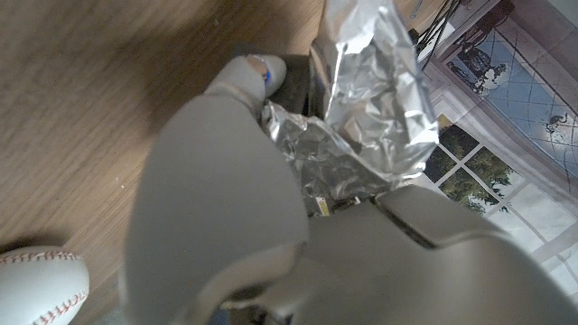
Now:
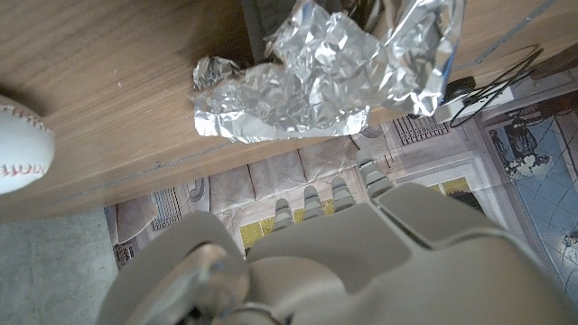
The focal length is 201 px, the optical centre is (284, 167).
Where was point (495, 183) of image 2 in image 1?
[470, 107]
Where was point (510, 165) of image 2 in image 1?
[476, 85]
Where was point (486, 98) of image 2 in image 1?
[433, 39]
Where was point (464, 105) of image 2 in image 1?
[417, 52]
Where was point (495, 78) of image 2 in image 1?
[433, 19]
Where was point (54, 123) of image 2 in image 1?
[73, 244]
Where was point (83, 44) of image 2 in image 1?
[87, 172]
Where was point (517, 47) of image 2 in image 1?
out of view
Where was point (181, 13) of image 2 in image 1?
[161, 110]
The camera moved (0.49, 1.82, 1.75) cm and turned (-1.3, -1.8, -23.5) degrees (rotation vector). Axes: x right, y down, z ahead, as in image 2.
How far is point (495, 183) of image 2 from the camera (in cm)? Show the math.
Same point in image 1: (470, 107)
Lens distortion: small
With the camera's turn undone = (470, 107) rotated by (1.3, 1.8, 23.5) degrees = (492, 184)
Shift in x = 492 - 495 = -3 px, too small to triangulate
Depth by eye: about 55.2 cm
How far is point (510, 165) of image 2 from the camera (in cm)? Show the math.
Same point in image 1: (476, 85)
Lens distortion: small, but non-square pixels can throw off triangulation
Depth by eye: about 55.0 cm
